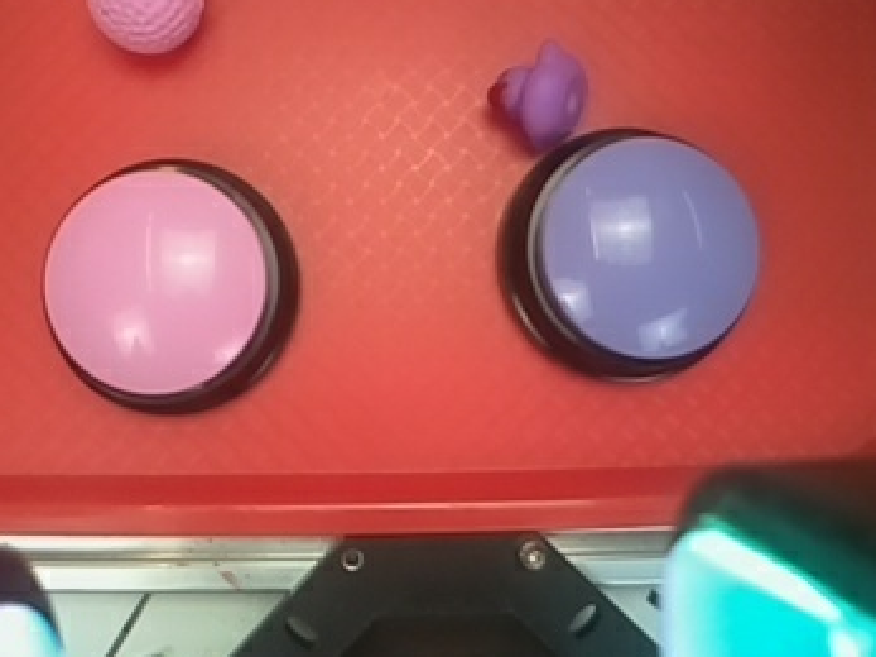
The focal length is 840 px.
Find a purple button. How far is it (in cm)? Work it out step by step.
Location: (637, 246)
Endpoints: (643, 132), (643, 375)
Span in the image = 375 − 132 = 243 px
Actual span ≈ 7.8 cm
Depth = focal length × actual span / span in the image = 840 × 7.8 / 243 = 27.0 cm
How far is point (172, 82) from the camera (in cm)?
30.0
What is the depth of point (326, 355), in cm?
29.4
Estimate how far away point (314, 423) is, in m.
0.292
